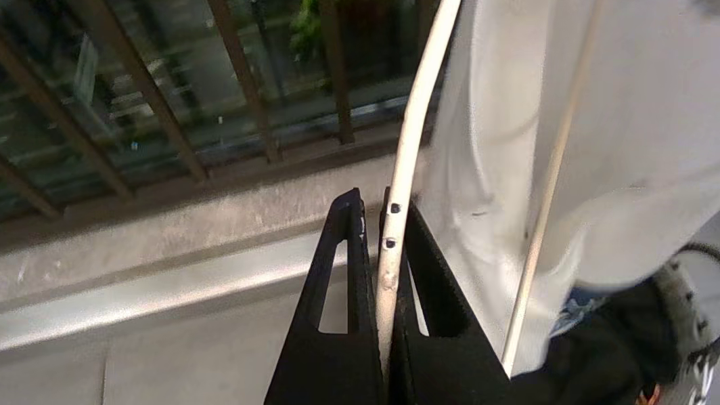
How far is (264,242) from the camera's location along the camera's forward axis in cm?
74.6

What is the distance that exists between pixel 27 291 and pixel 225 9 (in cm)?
58.6

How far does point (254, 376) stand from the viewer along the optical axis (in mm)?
861

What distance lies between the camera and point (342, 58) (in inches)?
23.82

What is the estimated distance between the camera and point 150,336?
36.22 inches

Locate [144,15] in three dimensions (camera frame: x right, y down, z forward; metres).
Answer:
(-0.251, -0.217, 0.502)

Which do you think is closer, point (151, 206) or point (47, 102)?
point (47, 102)

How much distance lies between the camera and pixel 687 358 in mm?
517

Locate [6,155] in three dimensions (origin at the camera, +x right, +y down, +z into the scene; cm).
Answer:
(-51.4, -6.9, 60.4)

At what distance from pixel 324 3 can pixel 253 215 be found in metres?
0.361

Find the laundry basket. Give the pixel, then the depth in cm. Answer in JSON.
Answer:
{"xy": [683, 386], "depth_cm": 50.4}

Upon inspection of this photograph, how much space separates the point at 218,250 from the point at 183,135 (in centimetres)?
20.2

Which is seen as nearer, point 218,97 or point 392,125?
point 218,97

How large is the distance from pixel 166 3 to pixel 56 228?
0.459 metres

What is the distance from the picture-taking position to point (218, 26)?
52.3cm

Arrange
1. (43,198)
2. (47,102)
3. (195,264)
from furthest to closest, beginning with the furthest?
1. (195,264)
2. (43,198)
3. (47,102)

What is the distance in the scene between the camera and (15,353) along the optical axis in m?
0.888

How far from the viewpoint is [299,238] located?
0.836 metres

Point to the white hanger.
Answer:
[414, 127]
